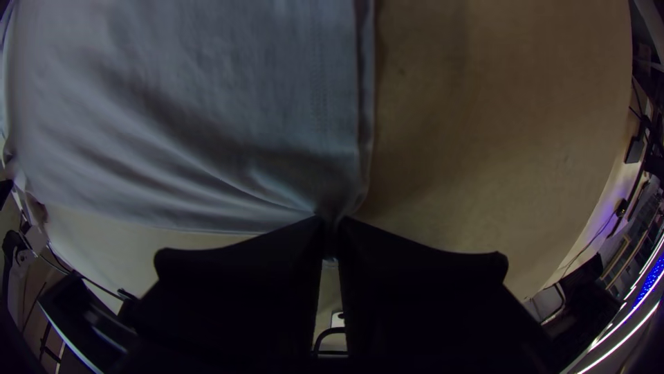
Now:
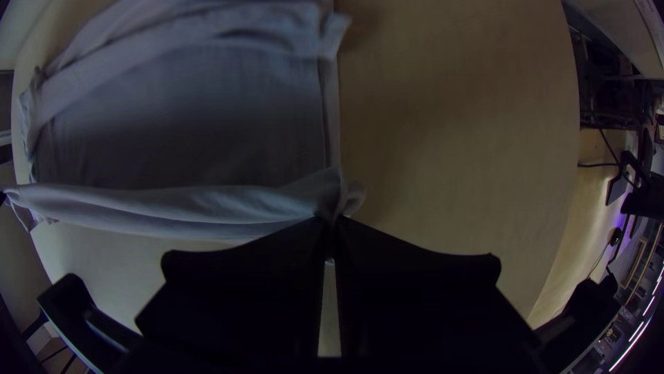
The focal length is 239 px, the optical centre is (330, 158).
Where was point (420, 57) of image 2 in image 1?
out of view
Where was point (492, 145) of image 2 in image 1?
out of view
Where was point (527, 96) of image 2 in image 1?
out of view
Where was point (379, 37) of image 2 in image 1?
out of view
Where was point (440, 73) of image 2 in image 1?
out of view
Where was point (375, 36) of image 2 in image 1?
out of view
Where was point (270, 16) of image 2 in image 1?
out of view
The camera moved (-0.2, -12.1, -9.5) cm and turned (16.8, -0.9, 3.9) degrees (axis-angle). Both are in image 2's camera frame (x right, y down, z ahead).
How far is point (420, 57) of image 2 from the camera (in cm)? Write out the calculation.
Match in image 1: out of view, so can't triangulate
Depth by eye ≈ 15.7 cm
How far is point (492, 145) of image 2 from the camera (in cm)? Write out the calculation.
Match in image 1: out of view, so can't triangulate
Depth by eye ≈ 16.9 cm
